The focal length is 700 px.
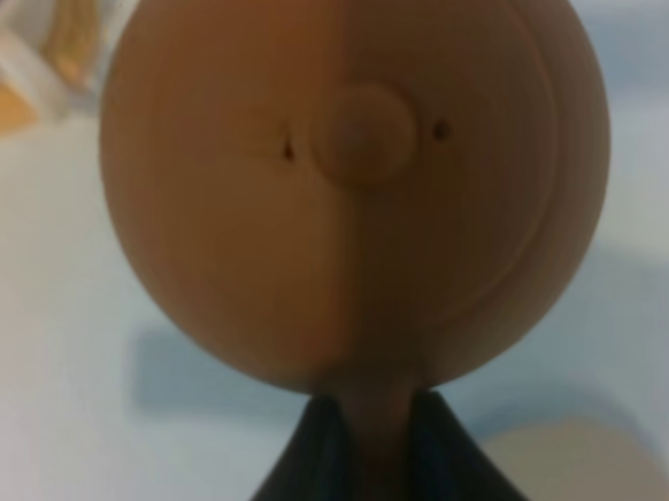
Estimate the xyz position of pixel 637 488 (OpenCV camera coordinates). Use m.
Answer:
(0.095, 0.074, 0.220)

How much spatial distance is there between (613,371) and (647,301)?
0.027 metres

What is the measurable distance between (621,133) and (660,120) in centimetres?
1.7

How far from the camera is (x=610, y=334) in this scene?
23.3 centimetres

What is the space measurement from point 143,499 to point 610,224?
0.557ft

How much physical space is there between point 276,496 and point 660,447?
0.629 feet

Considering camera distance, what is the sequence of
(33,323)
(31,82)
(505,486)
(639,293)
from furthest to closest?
(639,293) > (33,323) > (31,82) > (505,486)

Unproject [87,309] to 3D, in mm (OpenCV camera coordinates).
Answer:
(-67, 16, 193)

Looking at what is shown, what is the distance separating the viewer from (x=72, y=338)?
19.1 centimetres

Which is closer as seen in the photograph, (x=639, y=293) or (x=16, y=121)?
(x=16, y=121)

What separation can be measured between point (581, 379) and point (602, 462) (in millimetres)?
26

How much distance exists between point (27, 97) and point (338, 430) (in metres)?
0.113

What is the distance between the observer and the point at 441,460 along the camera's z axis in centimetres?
9.2

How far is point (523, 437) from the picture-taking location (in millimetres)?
215

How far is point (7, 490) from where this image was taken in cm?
18.5

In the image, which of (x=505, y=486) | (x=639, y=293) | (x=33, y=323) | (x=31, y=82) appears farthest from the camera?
(x=639, y=293)

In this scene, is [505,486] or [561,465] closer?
[505,486]

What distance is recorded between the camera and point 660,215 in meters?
0.242

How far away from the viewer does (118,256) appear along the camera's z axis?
0.643 ft

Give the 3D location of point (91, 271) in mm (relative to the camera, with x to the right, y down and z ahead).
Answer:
(-66, 6, 194)

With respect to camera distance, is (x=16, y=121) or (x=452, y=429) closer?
(x=452, y=429)

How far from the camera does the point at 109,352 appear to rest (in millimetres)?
194

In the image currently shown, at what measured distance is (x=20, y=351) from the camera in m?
0.188
